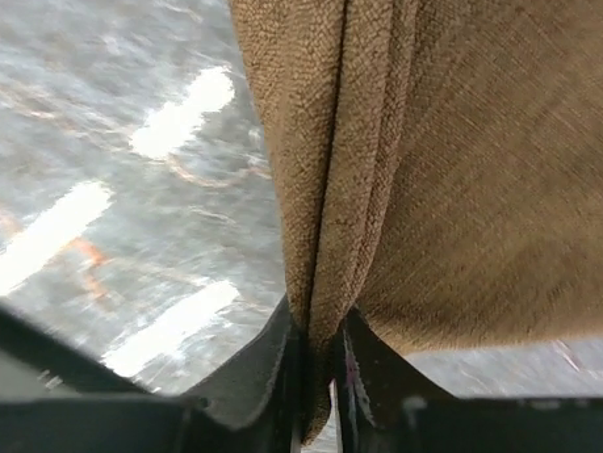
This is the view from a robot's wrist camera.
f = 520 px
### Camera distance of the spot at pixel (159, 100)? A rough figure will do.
13 centimeters.

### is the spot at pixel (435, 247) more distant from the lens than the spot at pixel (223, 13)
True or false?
True.

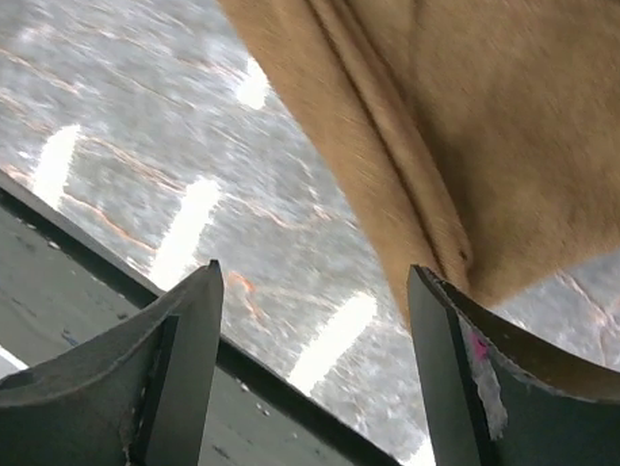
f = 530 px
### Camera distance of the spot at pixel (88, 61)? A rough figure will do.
23 centimeters.

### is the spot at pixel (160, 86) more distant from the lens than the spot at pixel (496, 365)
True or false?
True.

